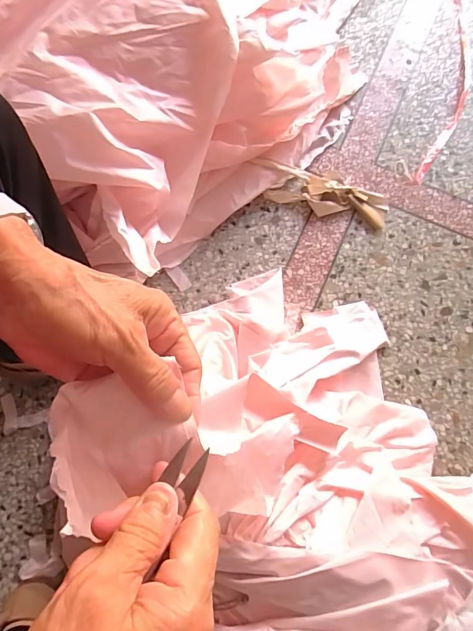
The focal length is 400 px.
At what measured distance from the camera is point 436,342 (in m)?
0.655

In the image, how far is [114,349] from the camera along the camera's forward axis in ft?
0.680

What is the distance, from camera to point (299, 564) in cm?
46.5

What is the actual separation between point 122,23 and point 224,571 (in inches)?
25.90

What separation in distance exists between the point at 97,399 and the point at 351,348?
1.448 ft

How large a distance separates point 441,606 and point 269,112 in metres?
0.704

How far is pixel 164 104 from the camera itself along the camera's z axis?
1.711 ft

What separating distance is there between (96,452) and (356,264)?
556mm

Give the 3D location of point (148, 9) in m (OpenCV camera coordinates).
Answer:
(-0.108, -0.375, 0.489)

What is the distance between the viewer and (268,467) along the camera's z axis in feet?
1.550

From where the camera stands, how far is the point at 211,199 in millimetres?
651

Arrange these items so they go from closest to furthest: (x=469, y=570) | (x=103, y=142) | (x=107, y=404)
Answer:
(x=107, y=404) → (x=103, y=142) → (x=469, y=570)

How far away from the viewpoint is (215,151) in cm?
58.9

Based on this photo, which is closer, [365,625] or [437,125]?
[365,625]

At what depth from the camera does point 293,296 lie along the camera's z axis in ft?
2.178

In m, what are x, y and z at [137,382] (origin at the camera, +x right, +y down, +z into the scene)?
(-0.054, 0.036, 0.218)

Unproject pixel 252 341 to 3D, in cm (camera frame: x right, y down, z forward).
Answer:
(2.4, 3.8, 59.3)

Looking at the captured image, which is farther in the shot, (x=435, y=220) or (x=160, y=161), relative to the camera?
(x=435, y=220)

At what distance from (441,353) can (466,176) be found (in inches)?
12.97

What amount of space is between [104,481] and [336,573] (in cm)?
36.2

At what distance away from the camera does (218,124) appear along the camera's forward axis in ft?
1.881

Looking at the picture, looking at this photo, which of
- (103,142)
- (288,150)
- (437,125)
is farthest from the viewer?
(437,125)

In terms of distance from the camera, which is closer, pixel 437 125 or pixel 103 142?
pixel 103 142
